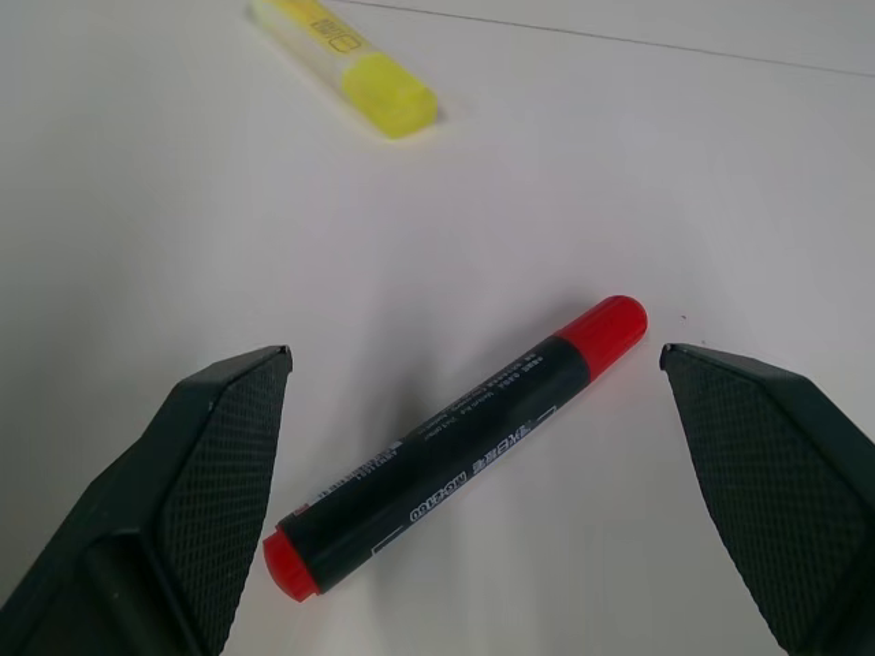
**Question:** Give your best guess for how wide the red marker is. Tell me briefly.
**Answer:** I'd estimate 1.7 cm.

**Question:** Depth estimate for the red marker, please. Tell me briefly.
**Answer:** Looks like 13.2 cm.

